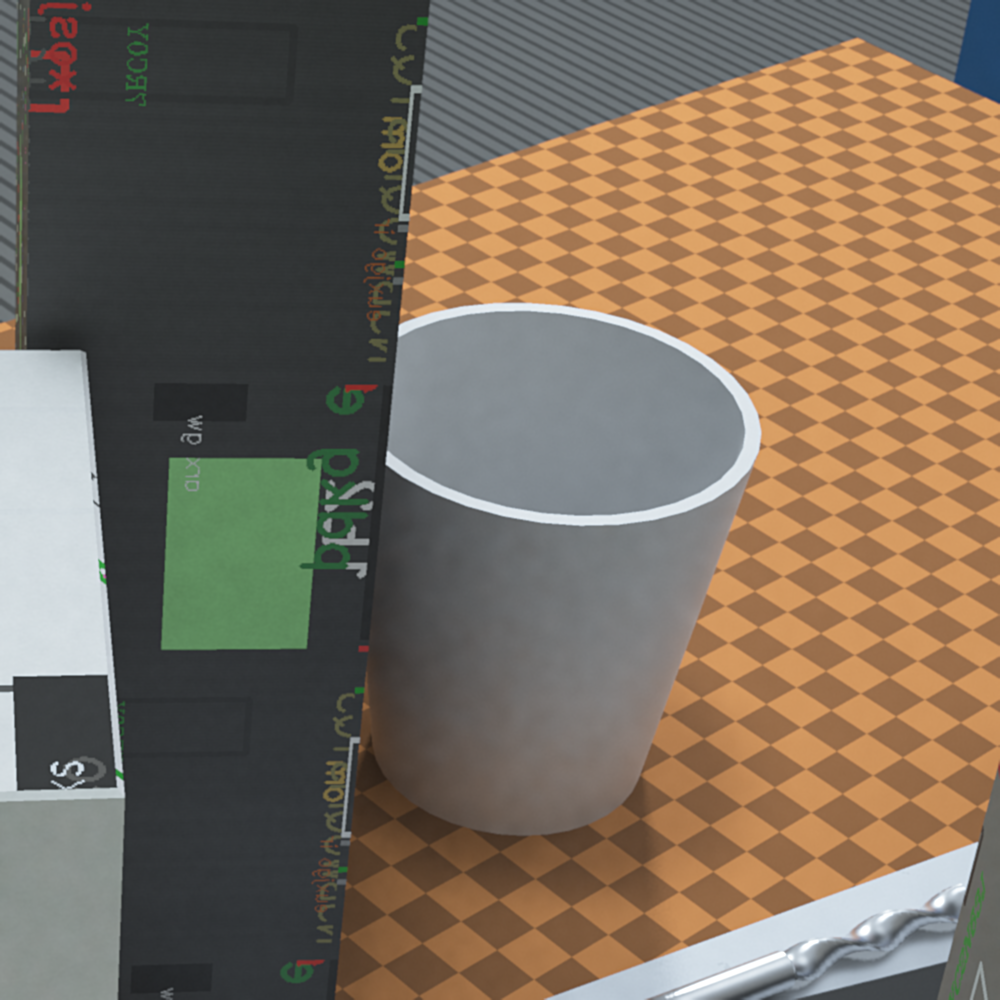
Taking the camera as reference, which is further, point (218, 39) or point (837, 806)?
point (837, 806)

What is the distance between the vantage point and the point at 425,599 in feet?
1.69

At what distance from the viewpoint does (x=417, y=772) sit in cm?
54.6

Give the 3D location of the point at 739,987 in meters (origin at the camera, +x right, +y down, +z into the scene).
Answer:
(0.045, 0.091, 0.505)

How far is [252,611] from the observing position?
425 millimetres

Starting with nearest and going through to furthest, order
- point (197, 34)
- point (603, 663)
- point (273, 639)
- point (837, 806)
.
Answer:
point (197, 34)
point (273, 639)
point (603, 663)
point (837, 806)

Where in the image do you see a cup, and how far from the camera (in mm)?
(535, 606), 505 mm

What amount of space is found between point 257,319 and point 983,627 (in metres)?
0.28

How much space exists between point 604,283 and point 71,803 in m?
0.46

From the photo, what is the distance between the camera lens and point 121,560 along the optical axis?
41.5 centimetres

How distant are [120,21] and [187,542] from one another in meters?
0.09

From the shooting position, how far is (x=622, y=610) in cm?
51.0

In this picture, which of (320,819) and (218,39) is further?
(320,819)

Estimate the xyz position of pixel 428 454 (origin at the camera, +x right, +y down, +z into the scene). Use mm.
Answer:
(-15, -9, 561)

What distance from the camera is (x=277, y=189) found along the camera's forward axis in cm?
38.4

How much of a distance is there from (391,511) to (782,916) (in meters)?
0.11

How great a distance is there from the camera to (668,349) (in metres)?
0.55

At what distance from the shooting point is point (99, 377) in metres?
0.40
